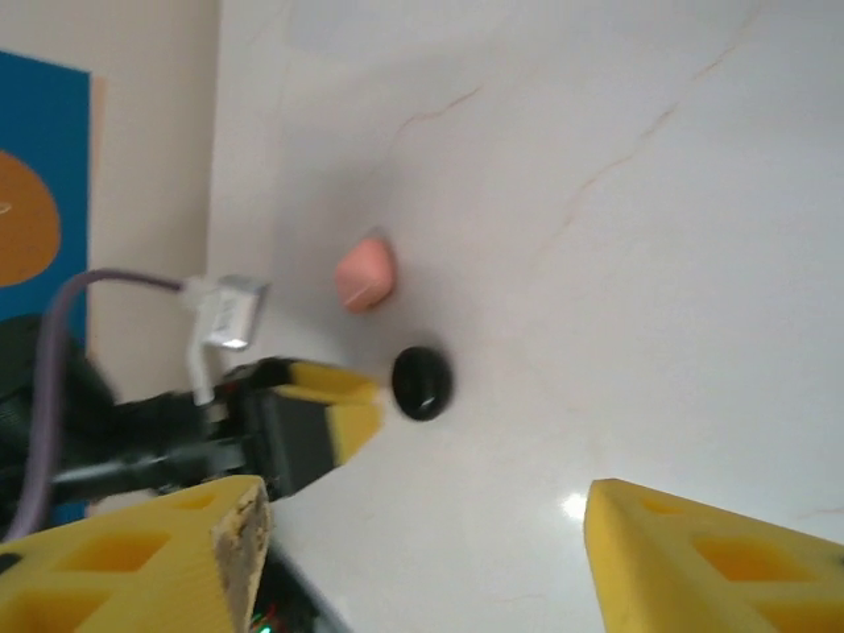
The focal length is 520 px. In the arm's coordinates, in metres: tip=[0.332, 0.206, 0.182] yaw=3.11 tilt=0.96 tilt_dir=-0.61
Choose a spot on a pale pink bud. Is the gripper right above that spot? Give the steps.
Pale pink bud: at (365, 273)
Going straight down, the gripper lands at: (753, 403)
Gap right in the picture ≈ -0.237 m
Gap up in the picture ≈ 0.064 m
Picture right, in the arm's axes = (cos(yaw), sin(yaw)) = (cos(3.11), sin(3.11)) = (-1.000, 0.032)
Picture up, in the arm's axes = (-sin(yaw), cos(yaw)) = (-0.032, -1.000)
Move = gap right × picture right + gap up × picture up = -0.237 × (-1.000, 0.032) + 0.064 × (-0.032, -1.000) = (0.235, -0.072) m
New position = tip + move = (0.332, 0.206) + (0.235, -0.072) = (0.567, 0.134) m
Distance to move = √(0.235² + (-0.072)²) = 0.246 m
Lined up (within 0.02 m)? 0.246 ≥ 0.02, so no
